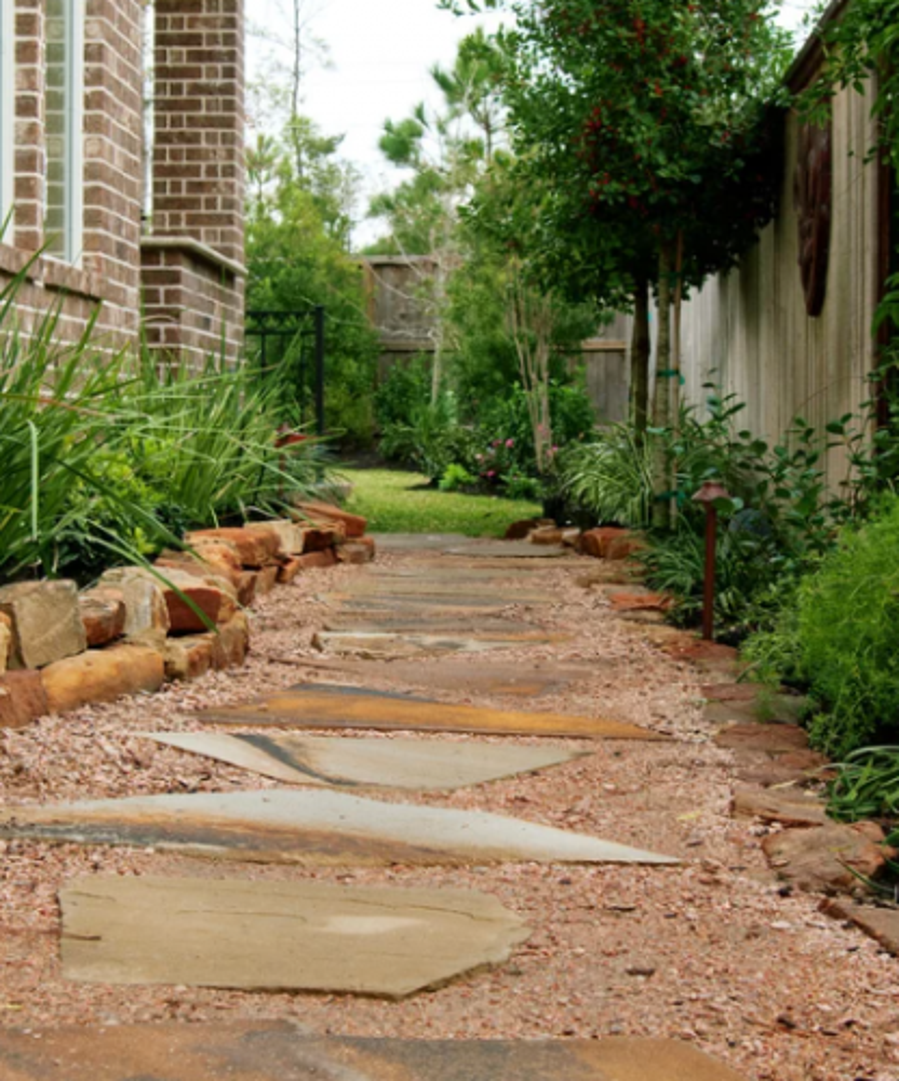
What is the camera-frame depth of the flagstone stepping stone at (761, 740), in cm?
356.6
